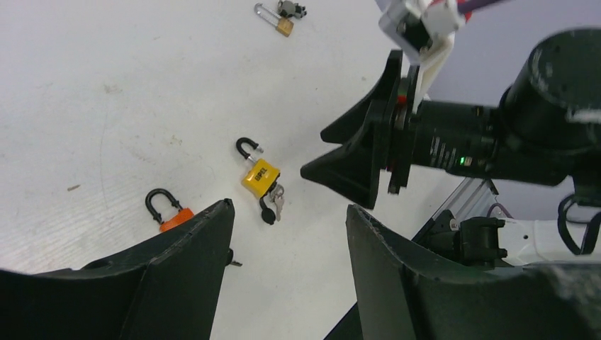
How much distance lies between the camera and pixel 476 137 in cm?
22.0

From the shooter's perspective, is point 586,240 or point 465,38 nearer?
point 586,240

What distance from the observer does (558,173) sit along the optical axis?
8.38 inches

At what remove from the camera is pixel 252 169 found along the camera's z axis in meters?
0.432

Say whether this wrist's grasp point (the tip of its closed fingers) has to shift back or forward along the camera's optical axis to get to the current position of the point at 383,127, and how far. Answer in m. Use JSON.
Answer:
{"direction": "forward", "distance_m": 0.066}

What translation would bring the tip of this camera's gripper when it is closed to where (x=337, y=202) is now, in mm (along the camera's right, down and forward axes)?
(71, 32, 369)

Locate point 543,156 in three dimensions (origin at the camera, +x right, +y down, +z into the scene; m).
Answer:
(0.167, -0.012, 0.207)

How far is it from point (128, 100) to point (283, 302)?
1.113 ft

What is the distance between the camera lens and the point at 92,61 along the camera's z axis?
378mm

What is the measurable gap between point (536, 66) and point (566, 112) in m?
0.030

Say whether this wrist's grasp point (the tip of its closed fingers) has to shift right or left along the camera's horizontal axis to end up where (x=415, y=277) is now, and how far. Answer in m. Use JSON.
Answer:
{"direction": "right", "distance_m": 0.029}

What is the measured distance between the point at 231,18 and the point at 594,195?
505mm

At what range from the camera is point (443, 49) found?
0.682 ft

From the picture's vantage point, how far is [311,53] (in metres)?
0.572

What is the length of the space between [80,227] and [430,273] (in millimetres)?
378

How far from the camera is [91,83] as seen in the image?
0.371m

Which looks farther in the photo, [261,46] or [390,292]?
[261,46]

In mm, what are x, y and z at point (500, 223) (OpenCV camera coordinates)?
(322, 79, 485)

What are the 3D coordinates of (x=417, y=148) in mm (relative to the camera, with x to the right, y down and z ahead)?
(93, -20, 239)

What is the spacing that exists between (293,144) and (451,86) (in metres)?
0.470

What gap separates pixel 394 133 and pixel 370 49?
50.3cm

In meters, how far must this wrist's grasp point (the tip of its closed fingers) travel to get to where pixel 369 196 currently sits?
0.139

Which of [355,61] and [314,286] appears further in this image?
[355,61]

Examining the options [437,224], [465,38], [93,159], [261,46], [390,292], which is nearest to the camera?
[390,292]

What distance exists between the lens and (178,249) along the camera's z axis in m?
0.088

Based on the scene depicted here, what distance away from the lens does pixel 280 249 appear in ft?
1.462

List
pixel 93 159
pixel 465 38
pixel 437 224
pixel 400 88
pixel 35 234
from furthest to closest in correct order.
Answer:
pixel 465 38, pixel 437 224, pixel 93 159, pixel 35 234, pixel 400 88
